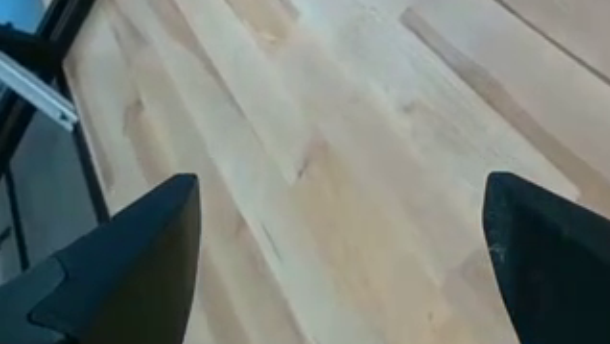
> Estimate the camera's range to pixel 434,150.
Somewhere near 35 centimeters.
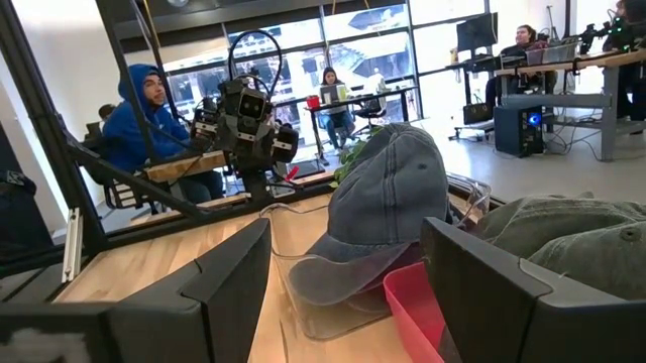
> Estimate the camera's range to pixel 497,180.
Somewhere near 293 centimeters.
